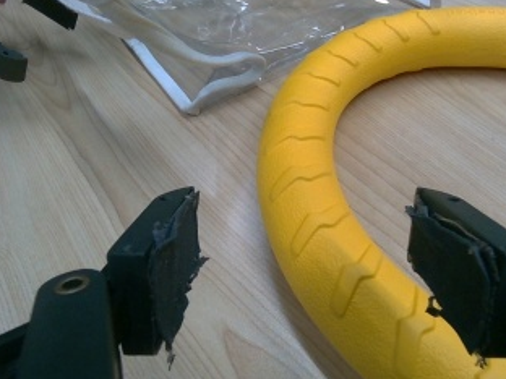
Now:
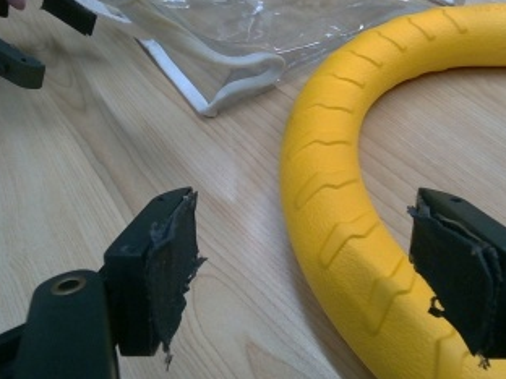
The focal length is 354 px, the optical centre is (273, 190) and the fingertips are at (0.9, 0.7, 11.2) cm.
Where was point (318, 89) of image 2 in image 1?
[295, 87]
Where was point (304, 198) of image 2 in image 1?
[278, 190]
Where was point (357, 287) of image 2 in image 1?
[325, 273]
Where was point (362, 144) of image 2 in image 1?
[338, 141]
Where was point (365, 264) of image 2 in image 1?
[334, 251]
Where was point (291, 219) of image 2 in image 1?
[266, 211]
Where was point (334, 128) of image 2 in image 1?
[309, 124]
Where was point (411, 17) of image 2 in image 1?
[386, 18]
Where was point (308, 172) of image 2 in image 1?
[283, 166]
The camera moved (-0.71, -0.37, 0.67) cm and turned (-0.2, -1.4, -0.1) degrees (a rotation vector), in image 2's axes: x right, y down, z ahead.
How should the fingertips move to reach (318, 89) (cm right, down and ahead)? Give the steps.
In image 1: (295, 87)
Lens distortion: small
Corrected for the turn = (295, 87) rotated by (0.2, 1.4, 0.1) degrees = (304, 86)
Shift in x = 304 - 318 = -14 px
Pixels from centre = 304 - 273 = 31 px
Depth = (focal length * move right - pixels from centre * move ahead) / shift = (354 * (-0.71) - 31 * 0.67) / (-14) = (-251.34 - 20.77) / (-14) = -272.11 / (-14) = 19.4 cm
Right of the camera = (x - centre x) * depth / focal length = (318 - 273) * 19.4 / 354 = 2.5 cm
Down from the camera = (y - centre y) * depth / focal length = (89 - 190) * 19.4 / 354 = -5.5 cm
Offset = (right, down, depth) - fingertips = (2.5, -5.5, 19.4) - (0.9, 0.7, 11.2) = (1.6, -6.2, 8.2) cm
Between the fingers? no
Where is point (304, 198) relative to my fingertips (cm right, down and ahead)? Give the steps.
In image 1: (278, 190)
Lens distortion: small
Corrected for the turn = (278, 190) rotated by (0.2, 1.4, 0.1) degrees = (287, 189)
Shift in x = 287 - 304 = -17 px
Pixels from centre = 287 - 273 = 14 px
Depth = (focal length * move right - pixels from centre * move ahead) / shift = (354 * (-0.71) - 14 * 0.67) / (-17) = (-251.34 - 9.38) / (-17) = -260.72 / (-17) = 15.3 cm
Right of the camera = (x - centre x) * depth / focal length = (304 - 273) * 15.3 / 354 = 1.3 cm
Down from the camera = (y - centre y) * depth / focal length = (198 - 190) * 15.3 / 354 = 0.3 cm
Offset = (right, down, depth) - fingertips = (1.3, 0.3, 15.3) - (0.9, 0.7, 11.2) = (0.4, -0.4, 4.1) cm
Between the fingers? no
